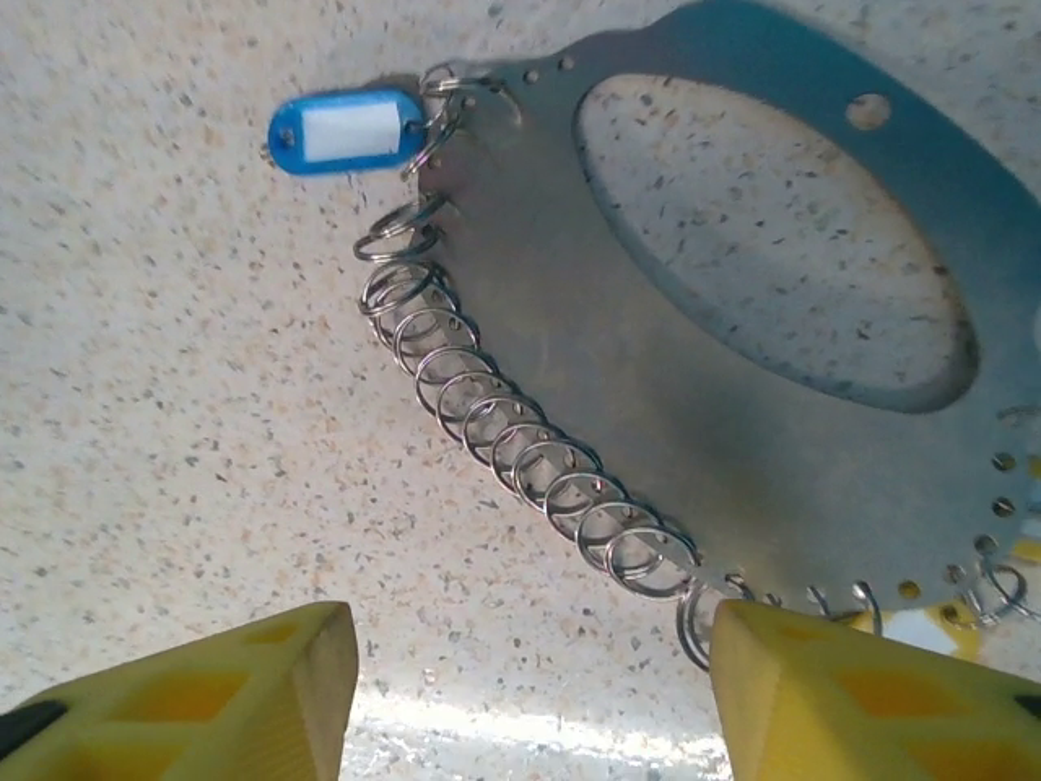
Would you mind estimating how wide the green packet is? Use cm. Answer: green packet not visible
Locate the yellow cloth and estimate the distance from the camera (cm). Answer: can't see any yellow cloth
